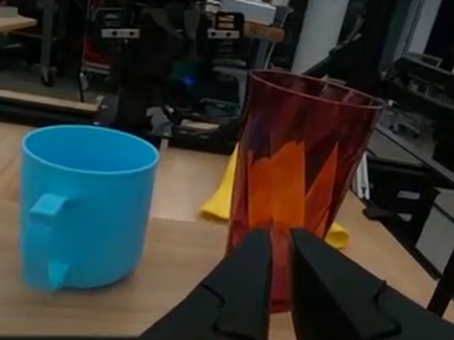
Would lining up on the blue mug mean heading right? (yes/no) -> No.
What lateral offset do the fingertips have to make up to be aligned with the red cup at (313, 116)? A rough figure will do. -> Right 3 cm.
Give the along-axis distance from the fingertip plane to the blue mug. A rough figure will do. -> 14 cm.
